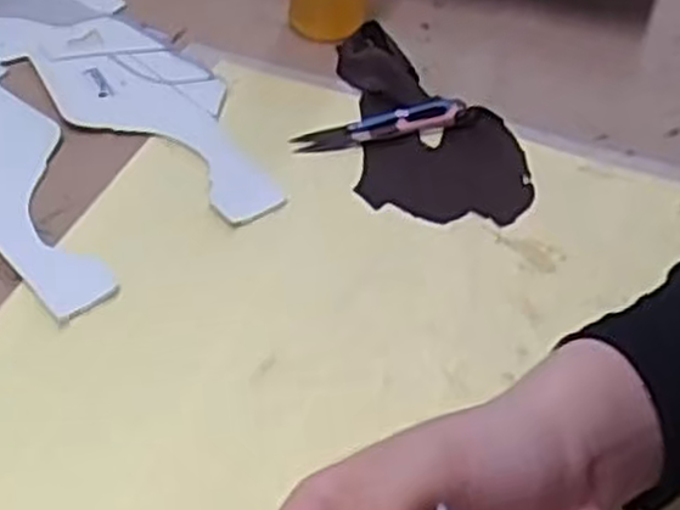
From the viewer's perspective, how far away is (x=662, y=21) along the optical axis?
2.092ft

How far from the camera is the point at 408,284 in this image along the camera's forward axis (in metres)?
0.47

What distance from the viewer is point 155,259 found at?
1.528ft

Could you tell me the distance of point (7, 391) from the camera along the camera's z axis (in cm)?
40.4

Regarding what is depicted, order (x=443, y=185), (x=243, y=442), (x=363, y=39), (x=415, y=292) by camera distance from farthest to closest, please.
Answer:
(x=363, y=39) → (x=443, y=185) → (x=415, y=292) → (x=243, y=442)

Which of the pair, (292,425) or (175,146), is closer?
(292,425)

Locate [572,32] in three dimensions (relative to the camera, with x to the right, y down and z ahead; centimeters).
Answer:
(14.7, -14.6, 62.6)

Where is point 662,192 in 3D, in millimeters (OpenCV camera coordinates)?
(163, -35, 522)

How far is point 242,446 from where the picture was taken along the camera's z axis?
39.3 cm

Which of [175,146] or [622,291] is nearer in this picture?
[622,291]

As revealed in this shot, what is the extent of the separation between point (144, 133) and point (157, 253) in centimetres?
9.7

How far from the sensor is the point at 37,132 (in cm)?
51.7

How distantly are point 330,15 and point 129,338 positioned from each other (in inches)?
11.16

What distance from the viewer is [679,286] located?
0.42 meters

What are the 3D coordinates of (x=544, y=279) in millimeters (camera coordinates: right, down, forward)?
(95, 10, 479)

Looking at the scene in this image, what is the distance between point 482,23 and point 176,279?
291 mm

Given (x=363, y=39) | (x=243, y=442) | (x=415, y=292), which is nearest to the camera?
(x=243, y=442)

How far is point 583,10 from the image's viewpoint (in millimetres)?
644

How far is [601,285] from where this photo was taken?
47.7cm

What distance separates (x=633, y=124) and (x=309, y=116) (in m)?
0.18

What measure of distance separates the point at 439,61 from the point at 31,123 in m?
0.26

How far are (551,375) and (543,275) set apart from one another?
0.496 ft

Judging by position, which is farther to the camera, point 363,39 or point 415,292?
point 363,39
